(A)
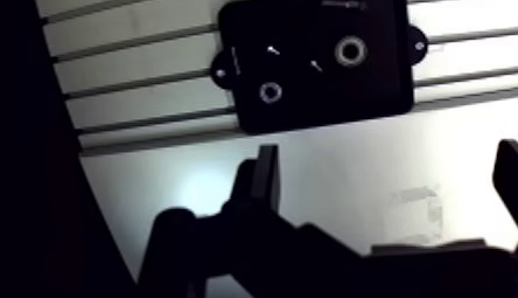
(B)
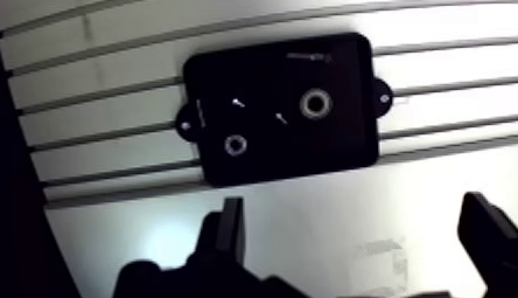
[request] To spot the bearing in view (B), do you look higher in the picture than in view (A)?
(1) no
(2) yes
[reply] 1
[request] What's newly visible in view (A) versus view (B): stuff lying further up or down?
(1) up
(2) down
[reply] 2
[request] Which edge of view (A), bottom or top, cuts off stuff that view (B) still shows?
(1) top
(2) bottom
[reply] 1
